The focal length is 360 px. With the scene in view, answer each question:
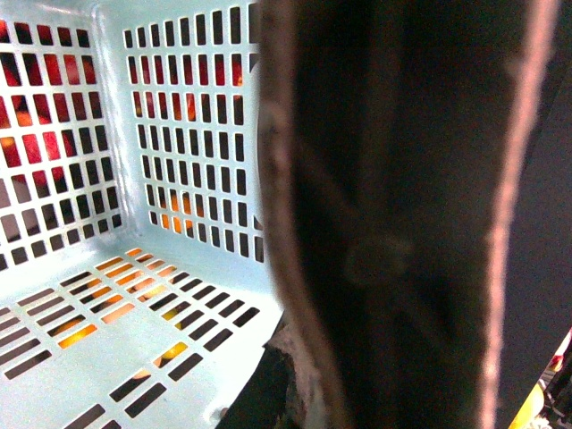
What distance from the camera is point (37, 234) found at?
0.278 meters

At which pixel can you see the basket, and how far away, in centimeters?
[113, 133], 30.7 centimeters

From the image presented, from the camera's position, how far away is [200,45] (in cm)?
25.2

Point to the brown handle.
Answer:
(394,215)

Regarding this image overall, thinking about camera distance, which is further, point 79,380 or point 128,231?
point 128,231

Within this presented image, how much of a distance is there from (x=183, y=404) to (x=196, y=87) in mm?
212

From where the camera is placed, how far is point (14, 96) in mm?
246

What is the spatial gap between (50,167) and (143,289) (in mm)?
118

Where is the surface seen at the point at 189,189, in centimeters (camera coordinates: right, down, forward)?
(-8.1, -2.6, 29.9)

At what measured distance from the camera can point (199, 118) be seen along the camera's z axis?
0.271 meters

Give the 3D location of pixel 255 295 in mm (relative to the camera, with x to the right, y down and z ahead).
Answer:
(-24, 59, 276)

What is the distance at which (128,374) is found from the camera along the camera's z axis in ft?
0.697

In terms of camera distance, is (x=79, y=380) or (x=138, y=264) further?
(x=138, y=264)

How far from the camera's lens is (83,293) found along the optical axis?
0.273m

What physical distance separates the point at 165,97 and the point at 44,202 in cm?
12.5

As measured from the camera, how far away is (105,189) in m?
0.314

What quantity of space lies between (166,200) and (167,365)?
149 millimetres

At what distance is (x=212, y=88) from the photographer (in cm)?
25.8
